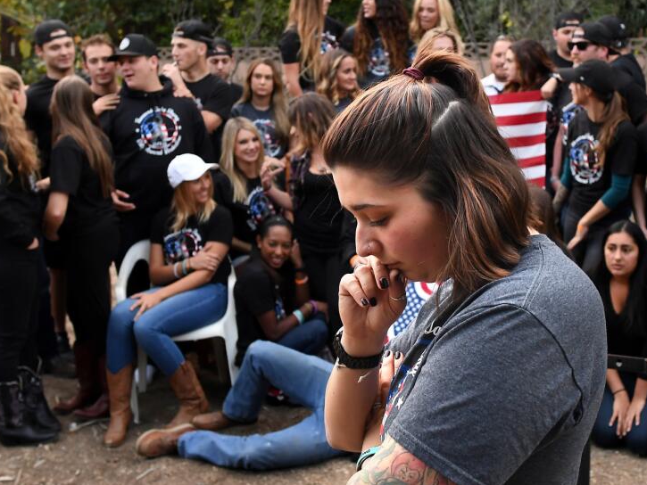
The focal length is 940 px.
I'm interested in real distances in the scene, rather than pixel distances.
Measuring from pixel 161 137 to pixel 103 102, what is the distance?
0.40m

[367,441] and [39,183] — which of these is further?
[39,183]

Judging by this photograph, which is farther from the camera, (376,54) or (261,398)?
(376,54)

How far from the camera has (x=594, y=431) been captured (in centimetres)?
457

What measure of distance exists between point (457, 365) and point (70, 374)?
515cm

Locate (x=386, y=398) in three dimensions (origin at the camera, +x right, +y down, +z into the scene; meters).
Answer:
(0.11, 0.26, 1.57)

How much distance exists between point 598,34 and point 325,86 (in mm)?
1749

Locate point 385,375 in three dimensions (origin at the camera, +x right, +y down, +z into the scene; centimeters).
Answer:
(11, 22, 158)

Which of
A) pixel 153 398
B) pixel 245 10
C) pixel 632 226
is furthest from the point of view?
pixel 245 10

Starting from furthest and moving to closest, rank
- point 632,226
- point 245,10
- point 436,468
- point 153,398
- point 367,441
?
point 245,10 → point 153,398 → point 632,226 → point 367,441 → point 436,468

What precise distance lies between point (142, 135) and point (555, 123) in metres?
2.54

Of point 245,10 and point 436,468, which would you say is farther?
point 245,10

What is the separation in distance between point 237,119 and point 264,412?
1710mm

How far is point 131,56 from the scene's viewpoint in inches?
218

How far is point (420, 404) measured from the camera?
4.06 ft

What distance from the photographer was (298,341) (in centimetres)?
533

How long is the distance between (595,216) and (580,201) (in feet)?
0.65

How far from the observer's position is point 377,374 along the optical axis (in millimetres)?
1554

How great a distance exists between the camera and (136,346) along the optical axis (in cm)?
520

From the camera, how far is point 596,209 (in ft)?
17.0

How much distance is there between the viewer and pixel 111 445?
4.91 metres

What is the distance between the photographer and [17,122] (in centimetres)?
480

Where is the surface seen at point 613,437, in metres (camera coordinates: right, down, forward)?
(1.42, 0.96, 4.52)
